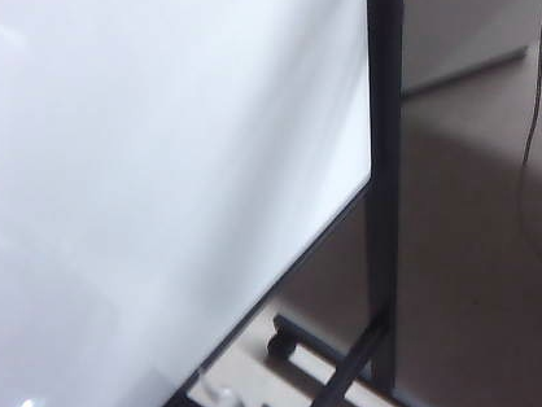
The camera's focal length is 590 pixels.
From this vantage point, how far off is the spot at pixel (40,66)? 30.3 cm.
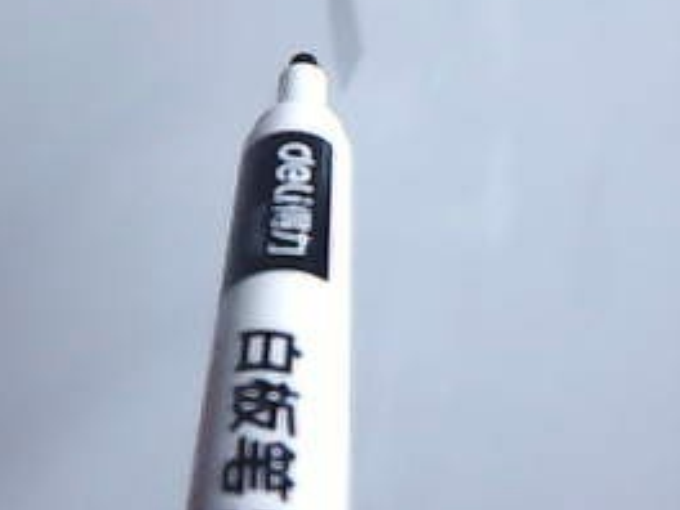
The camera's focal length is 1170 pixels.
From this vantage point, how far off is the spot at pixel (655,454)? 47.6 cm.
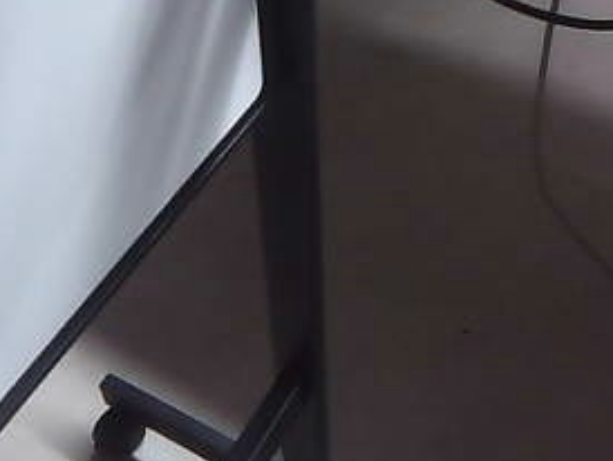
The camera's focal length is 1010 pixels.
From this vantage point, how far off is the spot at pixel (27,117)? 41.0 cm.
